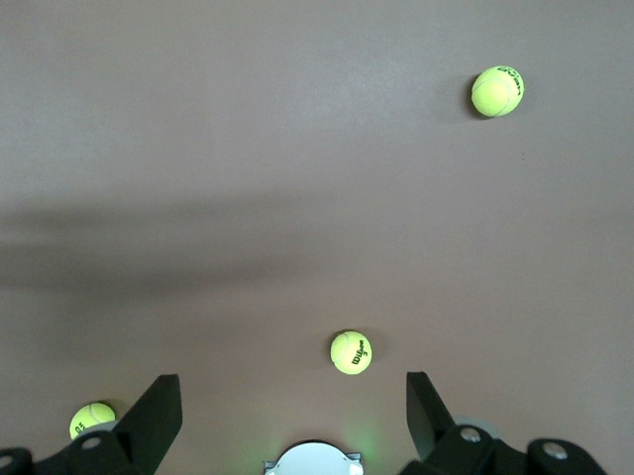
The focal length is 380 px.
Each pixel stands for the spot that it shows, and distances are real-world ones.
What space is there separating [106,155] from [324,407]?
1.823 feet

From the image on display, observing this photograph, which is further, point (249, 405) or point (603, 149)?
point (249, 405)

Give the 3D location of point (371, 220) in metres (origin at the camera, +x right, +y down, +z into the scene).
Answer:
(0.083, -0.030, 0.607)

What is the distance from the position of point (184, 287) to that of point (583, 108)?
2.230 feet

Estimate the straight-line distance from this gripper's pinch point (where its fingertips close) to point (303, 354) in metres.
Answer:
0.521

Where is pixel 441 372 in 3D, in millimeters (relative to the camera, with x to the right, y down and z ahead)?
(217, 239, 681)

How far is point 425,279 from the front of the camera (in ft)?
2.083

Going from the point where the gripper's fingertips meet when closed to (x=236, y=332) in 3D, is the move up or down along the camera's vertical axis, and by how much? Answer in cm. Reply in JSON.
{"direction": "down", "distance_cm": 9.8}

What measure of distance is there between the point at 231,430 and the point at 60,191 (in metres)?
0.502

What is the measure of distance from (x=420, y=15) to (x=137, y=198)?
494mm

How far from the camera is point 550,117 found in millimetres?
572

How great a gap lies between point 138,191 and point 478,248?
547 millimetres

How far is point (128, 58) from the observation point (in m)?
0.537

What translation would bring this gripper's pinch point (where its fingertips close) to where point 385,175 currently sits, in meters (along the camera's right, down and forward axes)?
(0.113, -0.157, 0.425)

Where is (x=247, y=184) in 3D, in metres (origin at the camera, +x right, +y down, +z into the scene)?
(-0.111, -0.084, 0.587)

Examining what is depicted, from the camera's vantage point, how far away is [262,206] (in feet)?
1.957

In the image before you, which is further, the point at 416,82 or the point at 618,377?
the point at 618,377

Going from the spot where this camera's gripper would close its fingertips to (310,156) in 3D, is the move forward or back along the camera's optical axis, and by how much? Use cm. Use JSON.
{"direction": "forward", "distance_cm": 41.5}

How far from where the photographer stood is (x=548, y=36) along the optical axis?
0.543 m

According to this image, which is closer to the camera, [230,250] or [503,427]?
[230,250]

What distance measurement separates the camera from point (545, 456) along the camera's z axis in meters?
0.093

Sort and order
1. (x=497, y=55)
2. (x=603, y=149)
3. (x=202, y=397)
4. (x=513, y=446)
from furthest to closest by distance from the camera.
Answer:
1. (x=513, y=446)
2. (x=202, y=397)
3. (x=603, y=149)
4. (x=497, y=55)

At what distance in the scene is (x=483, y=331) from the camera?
2.173 ft

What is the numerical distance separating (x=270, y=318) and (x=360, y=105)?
0.368m

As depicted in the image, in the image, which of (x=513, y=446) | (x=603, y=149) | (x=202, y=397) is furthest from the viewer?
(x=513, y=446)

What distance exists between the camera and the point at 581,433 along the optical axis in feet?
2.376

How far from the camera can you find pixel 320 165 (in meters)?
0.583
